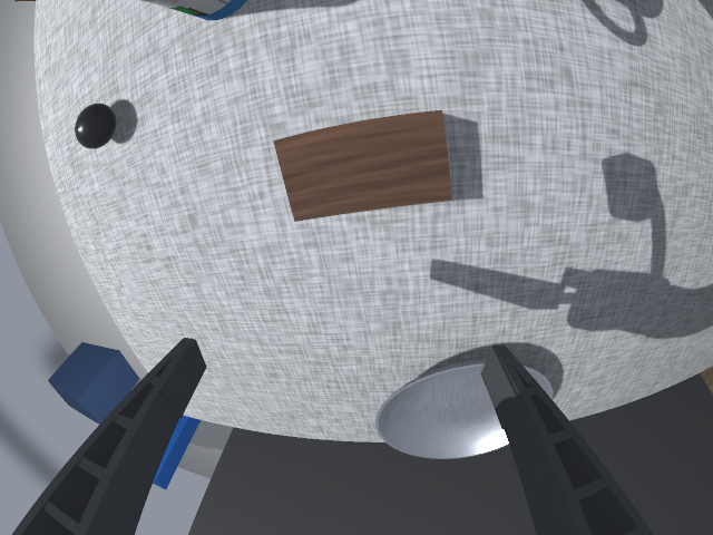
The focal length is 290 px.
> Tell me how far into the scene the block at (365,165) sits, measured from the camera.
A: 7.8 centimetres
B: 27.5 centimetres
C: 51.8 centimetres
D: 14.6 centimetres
D: 14.6 centimetres
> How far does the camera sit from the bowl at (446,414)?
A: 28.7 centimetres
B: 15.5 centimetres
A: 28.7 centimetres
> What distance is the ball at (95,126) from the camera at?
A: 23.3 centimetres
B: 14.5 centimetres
B: 14.5 centimetres
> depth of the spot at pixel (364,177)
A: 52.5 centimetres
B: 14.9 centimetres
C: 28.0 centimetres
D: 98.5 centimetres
B: 14.9 centimetres
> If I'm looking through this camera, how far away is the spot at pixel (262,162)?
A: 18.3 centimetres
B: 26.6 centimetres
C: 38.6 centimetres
A: 18.3 centimetres
